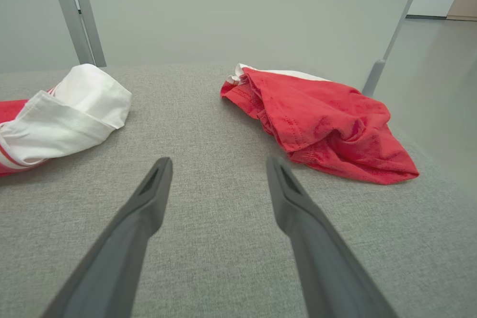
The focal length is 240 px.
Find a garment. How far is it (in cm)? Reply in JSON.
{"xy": [324, 122], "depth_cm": 19.6}
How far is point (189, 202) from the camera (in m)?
0.193
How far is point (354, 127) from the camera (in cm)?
20.3
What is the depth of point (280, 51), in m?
0.775
